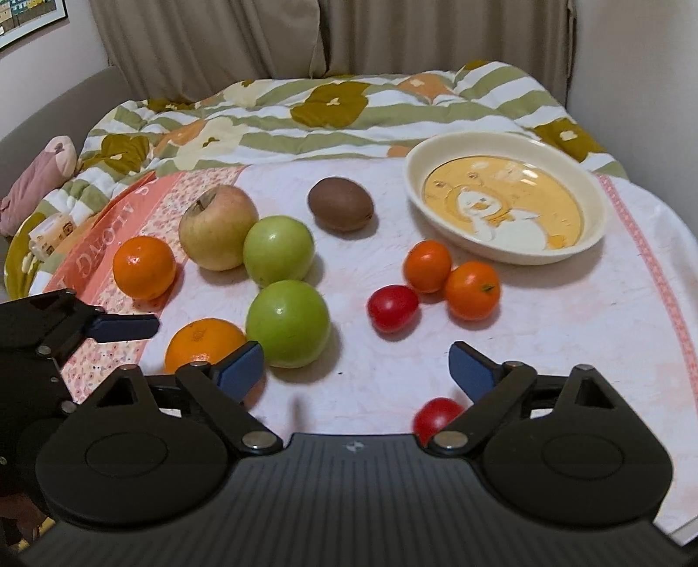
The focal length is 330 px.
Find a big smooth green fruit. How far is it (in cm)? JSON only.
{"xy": [289, 315], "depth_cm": 17.4}
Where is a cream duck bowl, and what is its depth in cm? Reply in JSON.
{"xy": [507, 197], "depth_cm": 27.9}
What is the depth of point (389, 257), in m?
0.253
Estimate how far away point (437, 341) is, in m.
0.201
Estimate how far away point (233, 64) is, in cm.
112.4
